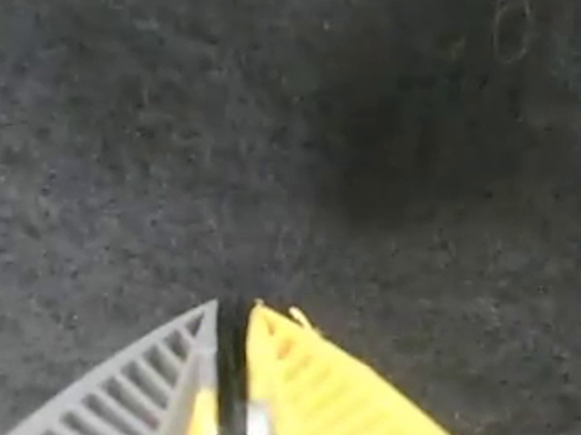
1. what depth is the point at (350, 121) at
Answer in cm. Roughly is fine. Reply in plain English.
Its depth is about 13 centimetres.
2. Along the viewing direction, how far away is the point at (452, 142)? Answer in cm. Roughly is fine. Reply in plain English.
Maybe 13 centimetres.
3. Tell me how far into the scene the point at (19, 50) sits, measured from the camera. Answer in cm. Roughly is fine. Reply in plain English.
Estimated at 13 centimetres.
